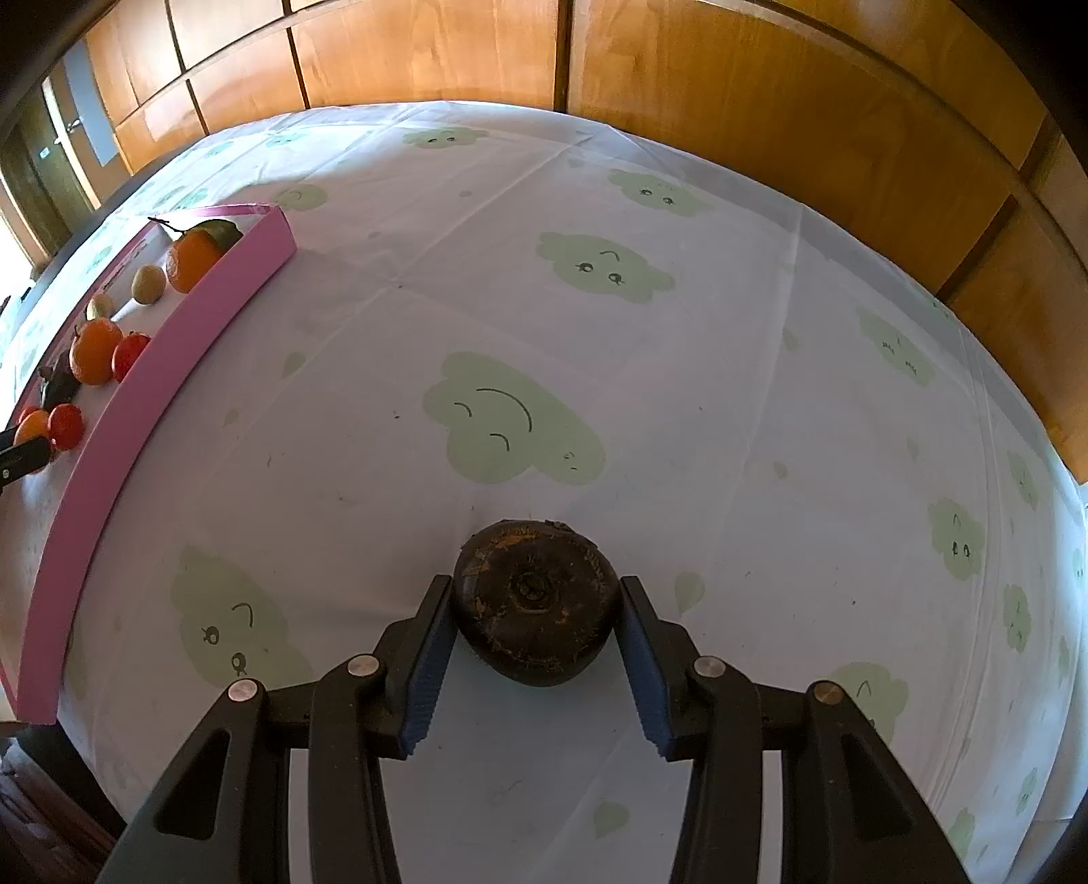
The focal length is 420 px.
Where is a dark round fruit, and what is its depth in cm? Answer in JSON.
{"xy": [534, 606], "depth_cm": 10.2}
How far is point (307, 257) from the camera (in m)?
0.176
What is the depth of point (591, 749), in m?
0.104
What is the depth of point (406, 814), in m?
0.092
